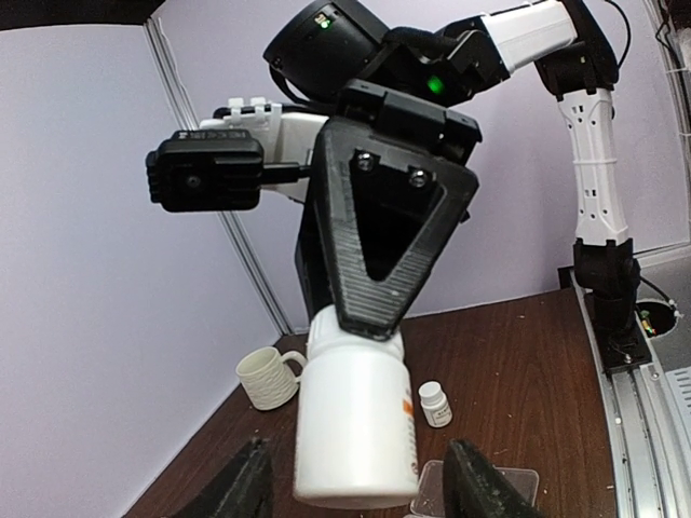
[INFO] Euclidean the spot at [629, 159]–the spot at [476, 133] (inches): 23.6
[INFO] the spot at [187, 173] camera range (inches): 5.7
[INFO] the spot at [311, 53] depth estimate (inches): 7.3
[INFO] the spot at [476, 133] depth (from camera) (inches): 5.5
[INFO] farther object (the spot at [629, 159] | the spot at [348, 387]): spot at [629, 159]
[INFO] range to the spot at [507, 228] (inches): 26.1
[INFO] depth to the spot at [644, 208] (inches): 21.0
